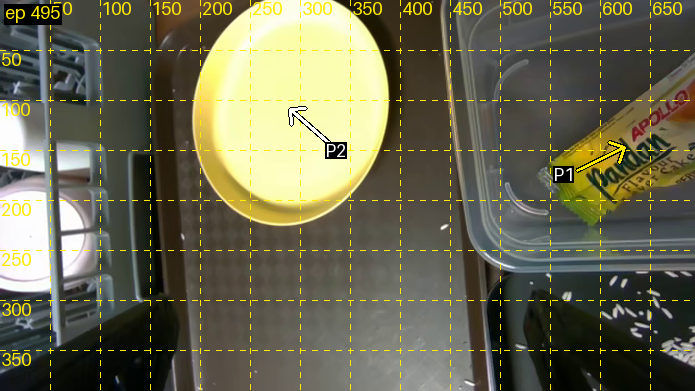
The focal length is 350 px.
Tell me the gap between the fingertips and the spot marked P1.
I'd put it at 19.6 cm.
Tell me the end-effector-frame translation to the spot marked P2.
4.7 cm to the left, 1.2 cm up and 23.0 cm forward from the fingertips.
